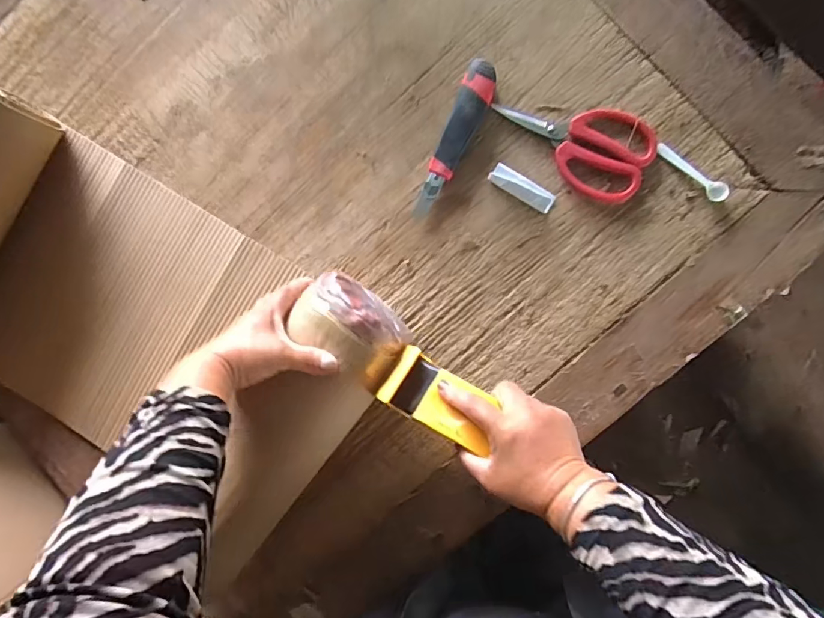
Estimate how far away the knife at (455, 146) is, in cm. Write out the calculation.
Opposite edges: (484, 59), (421, 217)
Real span across the view ≈ 19.9 cm
Span in pixels = √((484 - 421)² + (217 - 59)²) = 170 px
Focal length ≈ 470 px
Distance from the camera = focal length × real span / span in pixels = 470 × 19.9 / 170 = 55.0 cm
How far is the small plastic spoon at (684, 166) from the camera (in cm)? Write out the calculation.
Opposite edges: (656, 150), (728, 197)
Real span across the view ≈ 9.6 cm
Span in pixels = √((728 - 656)² + (197 - 150)²) = 86 px
Distance from the camera = focal length × real span / span in pixels = 470 × 9.6 / 86 = 52.5 cm
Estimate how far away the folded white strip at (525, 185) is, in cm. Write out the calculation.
Opposite edges: (492, 170), (552, 206)
Real span across the view ≈ 8.2 cm
Span in pixels = √((552 - 492)² + (206 - 170)²) = 70 px
Distance from the camera = focal length × real span / span in pixels = 470 × 8.2 / 70 = 55.1 cm
